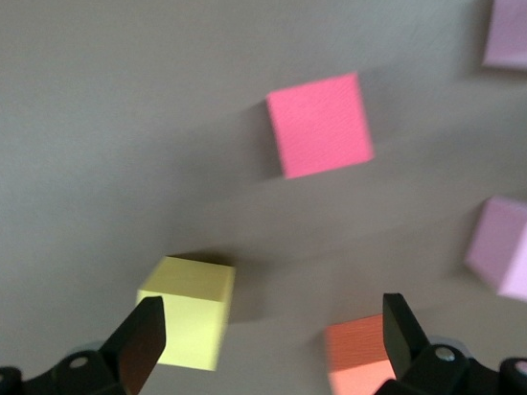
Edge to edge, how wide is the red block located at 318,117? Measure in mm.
Around 61 millimeters
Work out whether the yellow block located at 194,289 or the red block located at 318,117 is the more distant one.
The yellow block
